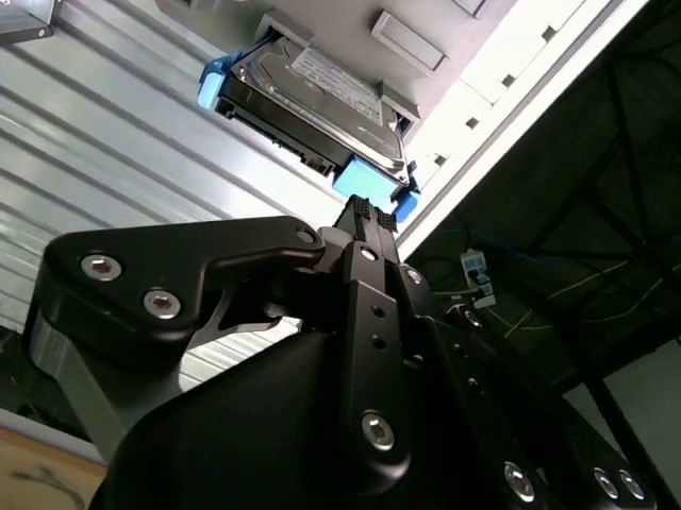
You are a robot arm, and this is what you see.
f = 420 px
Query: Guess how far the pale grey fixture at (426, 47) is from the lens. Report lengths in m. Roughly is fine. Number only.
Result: 0.30
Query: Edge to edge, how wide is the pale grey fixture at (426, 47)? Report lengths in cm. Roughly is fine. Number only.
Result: 2
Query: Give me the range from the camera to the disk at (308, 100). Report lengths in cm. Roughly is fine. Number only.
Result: 20
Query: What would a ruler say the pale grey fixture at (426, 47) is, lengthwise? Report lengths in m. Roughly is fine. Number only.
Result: 0.05
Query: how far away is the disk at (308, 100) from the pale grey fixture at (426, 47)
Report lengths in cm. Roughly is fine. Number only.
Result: 14
